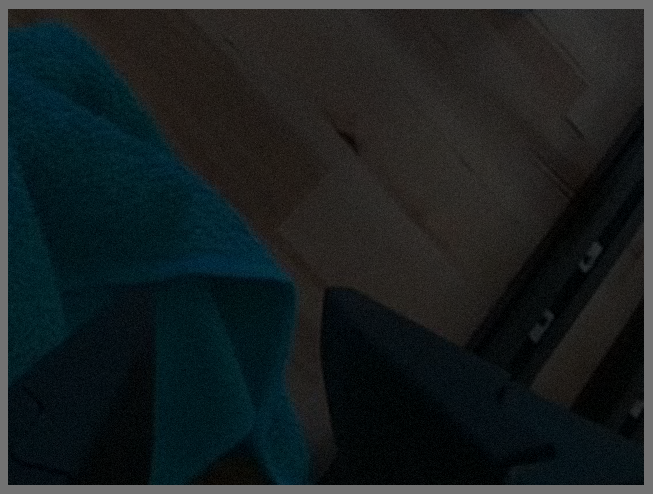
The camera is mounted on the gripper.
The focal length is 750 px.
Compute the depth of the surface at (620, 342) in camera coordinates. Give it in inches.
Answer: Roughly 13.8 in from the viewpoint.
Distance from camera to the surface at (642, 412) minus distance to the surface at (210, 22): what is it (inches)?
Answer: by 2.7 in
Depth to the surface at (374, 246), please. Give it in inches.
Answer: About 11.8 in from the camera.
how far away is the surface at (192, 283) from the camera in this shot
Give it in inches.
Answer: Close to 9.1 in.
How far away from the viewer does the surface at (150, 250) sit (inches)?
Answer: Close to 8.8 in.
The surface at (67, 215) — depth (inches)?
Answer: I'd say 8.2 in.
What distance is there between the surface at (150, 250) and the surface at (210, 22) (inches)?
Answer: Around 3.9 in, point to point.
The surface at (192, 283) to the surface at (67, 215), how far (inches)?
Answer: roughly 1.7 in
